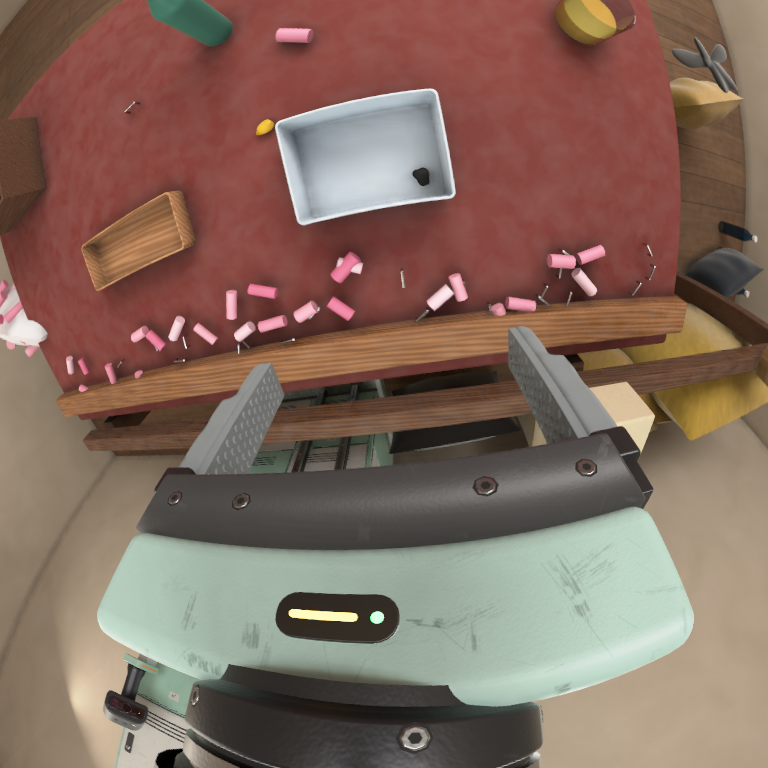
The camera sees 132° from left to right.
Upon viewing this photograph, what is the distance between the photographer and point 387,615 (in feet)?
0.128

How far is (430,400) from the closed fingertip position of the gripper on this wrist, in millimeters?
507

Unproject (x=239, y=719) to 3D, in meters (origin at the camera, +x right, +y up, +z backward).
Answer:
(-0.017, -0.040, -0.022)

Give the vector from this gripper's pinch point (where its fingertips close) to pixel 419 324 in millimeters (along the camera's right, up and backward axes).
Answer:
(57, 90, -394)

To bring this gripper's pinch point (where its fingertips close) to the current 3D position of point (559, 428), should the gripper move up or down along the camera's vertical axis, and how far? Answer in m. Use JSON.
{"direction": "down", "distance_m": 0.023}

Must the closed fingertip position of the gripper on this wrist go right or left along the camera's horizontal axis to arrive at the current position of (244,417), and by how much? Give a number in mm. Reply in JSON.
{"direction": "left", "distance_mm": 57}

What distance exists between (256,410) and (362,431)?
1.779 feet

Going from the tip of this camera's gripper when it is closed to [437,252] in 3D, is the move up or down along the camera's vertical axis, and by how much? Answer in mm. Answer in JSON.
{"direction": "up", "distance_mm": 204}

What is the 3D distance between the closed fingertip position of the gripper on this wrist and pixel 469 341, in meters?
0.419

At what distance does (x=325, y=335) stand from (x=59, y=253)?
72.9cm

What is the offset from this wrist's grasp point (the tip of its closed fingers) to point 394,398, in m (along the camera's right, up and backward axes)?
(0.019, -0.039, -0.526)

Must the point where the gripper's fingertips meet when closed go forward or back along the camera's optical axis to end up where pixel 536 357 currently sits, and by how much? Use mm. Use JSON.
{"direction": "back", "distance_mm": 37}

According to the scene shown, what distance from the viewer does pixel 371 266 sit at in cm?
52.5

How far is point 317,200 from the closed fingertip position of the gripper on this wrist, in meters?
0.431

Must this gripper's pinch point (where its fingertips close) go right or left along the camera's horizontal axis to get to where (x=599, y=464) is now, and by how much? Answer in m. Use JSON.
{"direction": "right", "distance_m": 0.040}

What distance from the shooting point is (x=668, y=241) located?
1.437 feet

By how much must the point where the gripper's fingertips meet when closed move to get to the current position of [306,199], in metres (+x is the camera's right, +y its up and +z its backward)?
(-0.122, 0.275, -0.297)

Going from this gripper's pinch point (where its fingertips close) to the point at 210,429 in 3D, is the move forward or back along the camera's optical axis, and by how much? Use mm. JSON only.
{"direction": "back", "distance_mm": 39}

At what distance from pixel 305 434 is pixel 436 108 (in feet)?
2.075

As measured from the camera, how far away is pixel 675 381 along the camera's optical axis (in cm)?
56.2
